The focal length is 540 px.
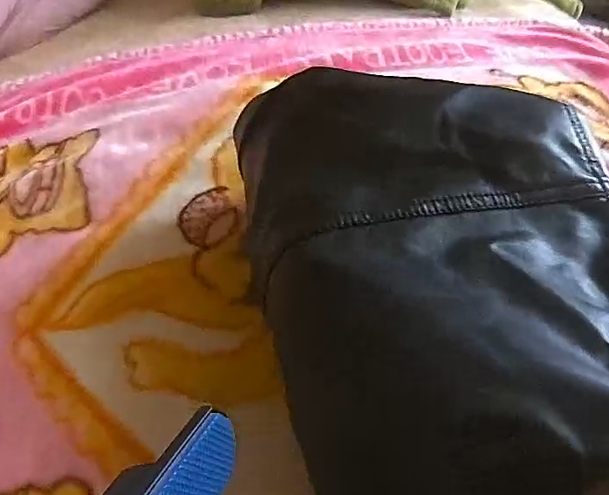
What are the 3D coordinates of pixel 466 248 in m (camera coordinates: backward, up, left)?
(-0.226, 0.000, -0.070)

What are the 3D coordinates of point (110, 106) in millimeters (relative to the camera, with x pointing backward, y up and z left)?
(-549, 149, 219)

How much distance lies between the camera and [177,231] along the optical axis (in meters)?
0.40

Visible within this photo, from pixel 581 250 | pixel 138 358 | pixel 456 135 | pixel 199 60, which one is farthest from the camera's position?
pixel 199 60

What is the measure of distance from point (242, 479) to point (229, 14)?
78.6cm

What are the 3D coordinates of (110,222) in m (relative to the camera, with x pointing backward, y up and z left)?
(-0.412, 0.020, 0.158)

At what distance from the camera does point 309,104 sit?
0.990ft

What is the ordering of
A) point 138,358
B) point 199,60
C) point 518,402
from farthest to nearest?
1. point 199,60
2. point 138,358
3. point 518,402

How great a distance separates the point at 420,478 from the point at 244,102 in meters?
0.45

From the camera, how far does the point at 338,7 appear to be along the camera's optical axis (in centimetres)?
84.2

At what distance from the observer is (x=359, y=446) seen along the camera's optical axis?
17.6 centimetres

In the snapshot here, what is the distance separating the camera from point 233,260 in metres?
0.37

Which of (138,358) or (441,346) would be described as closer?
(441,346)

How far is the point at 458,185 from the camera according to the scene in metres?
0.25

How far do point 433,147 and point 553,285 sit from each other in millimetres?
98

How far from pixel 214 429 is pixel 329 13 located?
82.5 cm

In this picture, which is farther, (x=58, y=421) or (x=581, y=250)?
(x=58, y=421)

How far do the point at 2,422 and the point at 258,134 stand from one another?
9.24 inches

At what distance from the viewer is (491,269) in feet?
0.71

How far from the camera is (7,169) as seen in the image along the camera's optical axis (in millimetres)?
481

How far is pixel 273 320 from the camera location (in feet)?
0.79

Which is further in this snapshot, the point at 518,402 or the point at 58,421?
the point at 58,421

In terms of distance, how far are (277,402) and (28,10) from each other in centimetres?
83.8
